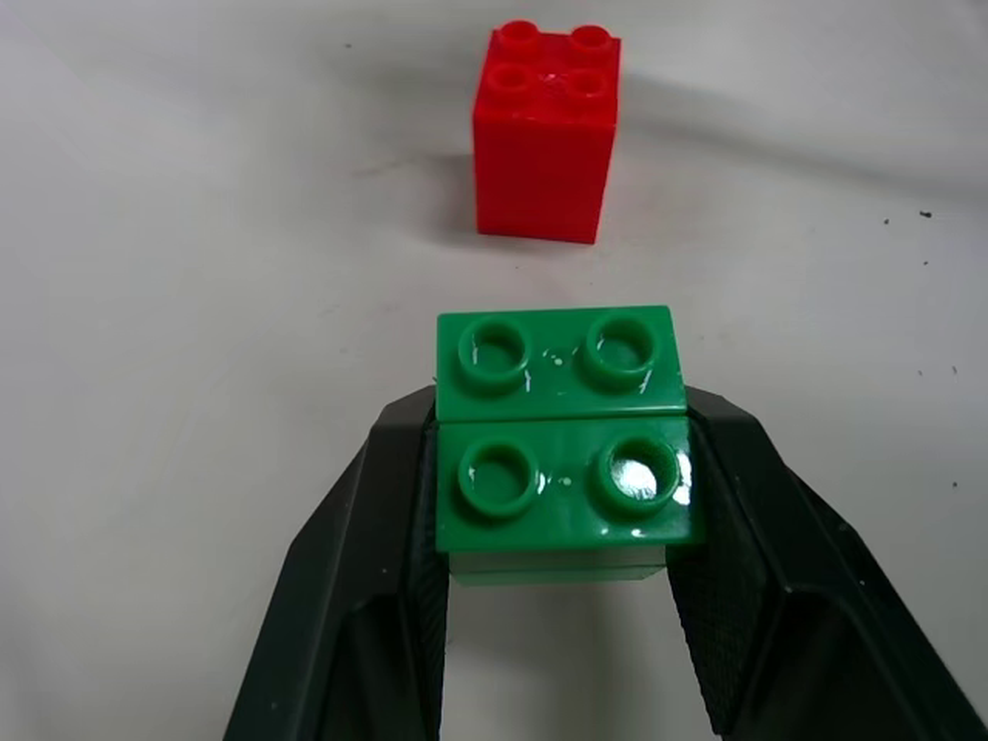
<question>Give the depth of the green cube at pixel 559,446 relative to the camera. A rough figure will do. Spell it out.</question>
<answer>Three inches</answer>
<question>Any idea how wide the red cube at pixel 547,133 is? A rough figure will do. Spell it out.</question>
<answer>One inch</answer>
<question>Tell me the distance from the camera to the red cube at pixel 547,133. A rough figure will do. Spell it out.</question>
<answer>Five inches</answer>
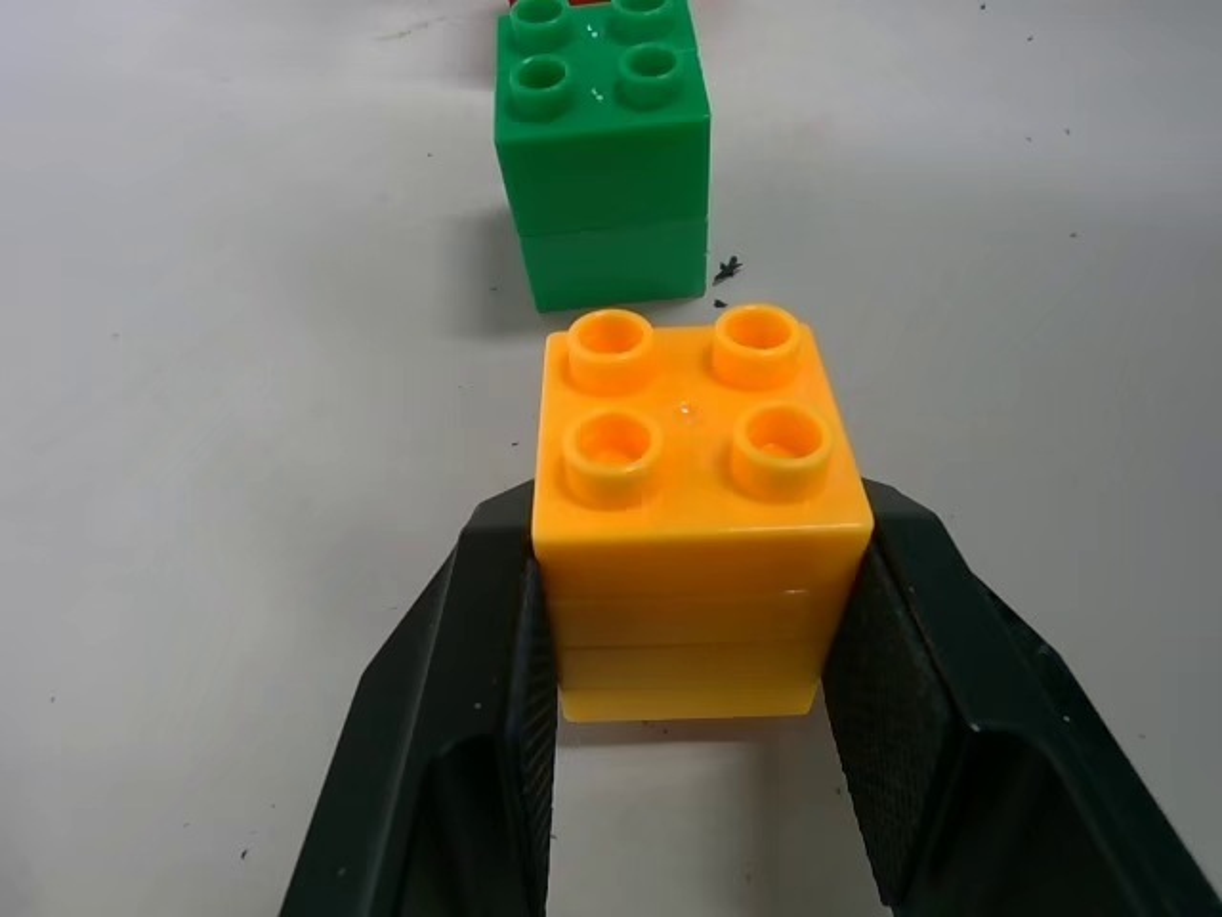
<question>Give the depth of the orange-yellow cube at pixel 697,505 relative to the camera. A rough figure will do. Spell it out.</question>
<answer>Three inches</answer>
